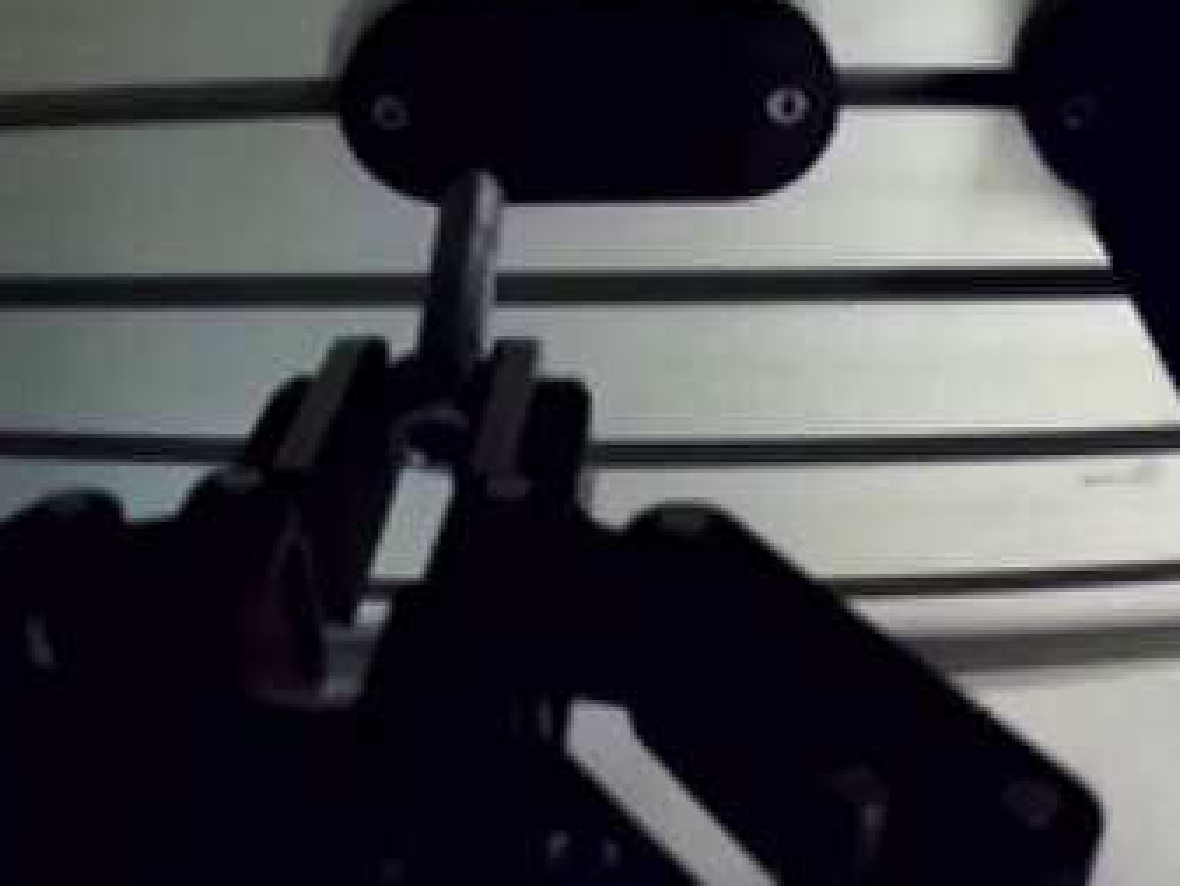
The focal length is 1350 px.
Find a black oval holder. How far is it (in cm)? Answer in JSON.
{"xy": [600, 92], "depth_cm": 26.6}
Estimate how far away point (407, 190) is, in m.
0.279
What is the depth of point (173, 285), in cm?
31.6
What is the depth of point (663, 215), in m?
0.300
